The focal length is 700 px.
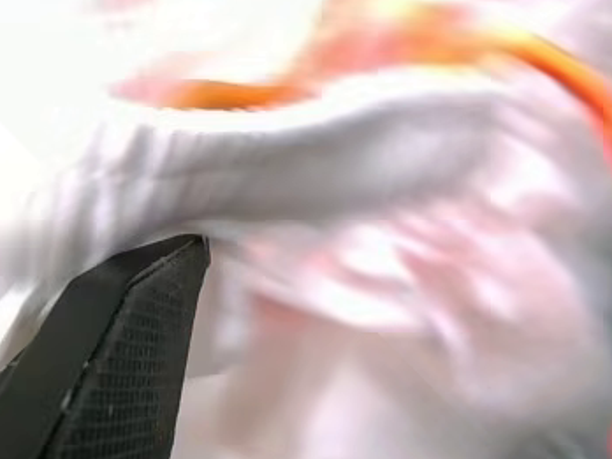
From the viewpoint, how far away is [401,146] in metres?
0.110

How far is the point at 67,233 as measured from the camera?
0.301 feet

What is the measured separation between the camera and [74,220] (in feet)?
0.300

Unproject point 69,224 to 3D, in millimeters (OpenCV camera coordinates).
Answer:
(-30, -1, 91)

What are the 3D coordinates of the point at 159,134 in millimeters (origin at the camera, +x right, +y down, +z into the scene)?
(-18, -12, 90)

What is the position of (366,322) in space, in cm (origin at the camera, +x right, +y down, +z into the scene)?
(1.1, 1.7, 12.5)

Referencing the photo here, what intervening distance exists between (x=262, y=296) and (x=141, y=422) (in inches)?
1.74

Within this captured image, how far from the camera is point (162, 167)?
0.301ft

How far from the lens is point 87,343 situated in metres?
0.071

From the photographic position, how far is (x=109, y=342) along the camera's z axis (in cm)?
7.1

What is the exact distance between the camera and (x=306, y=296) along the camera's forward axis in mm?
120

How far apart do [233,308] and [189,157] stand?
37 mm

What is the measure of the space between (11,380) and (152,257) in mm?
21

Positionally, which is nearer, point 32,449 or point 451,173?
point 32,449

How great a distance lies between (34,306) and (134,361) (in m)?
0.027

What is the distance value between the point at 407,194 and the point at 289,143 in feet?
0.104

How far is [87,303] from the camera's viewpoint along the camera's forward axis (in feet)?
0.256

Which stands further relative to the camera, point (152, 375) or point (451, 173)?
point (451, 173)

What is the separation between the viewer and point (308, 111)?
94mm

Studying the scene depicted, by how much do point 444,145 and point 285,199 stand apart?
0.031 metres
